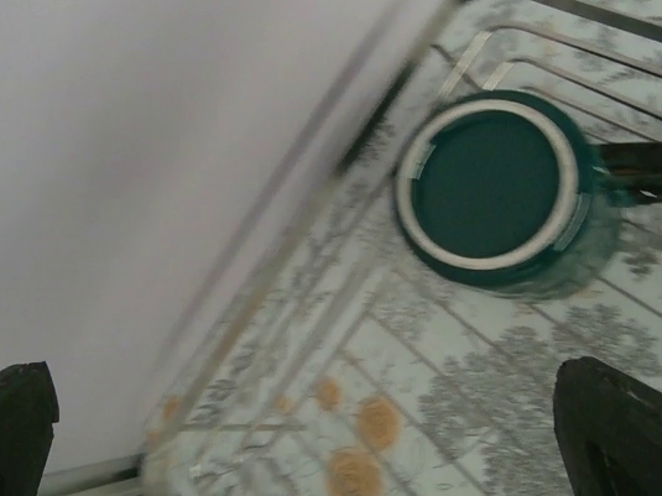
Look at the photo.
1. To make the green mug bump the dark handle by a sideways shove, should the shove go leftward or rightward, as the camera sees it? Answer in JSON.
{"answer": "rightward"}
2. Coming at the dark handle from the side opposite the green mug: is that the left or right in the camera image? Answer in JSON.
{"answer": "right"}
